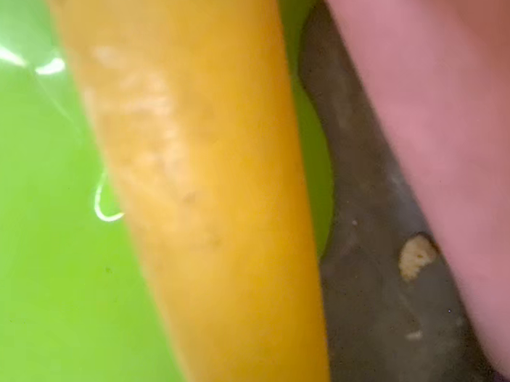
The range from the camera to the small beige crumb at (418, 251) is 92 millimetres.
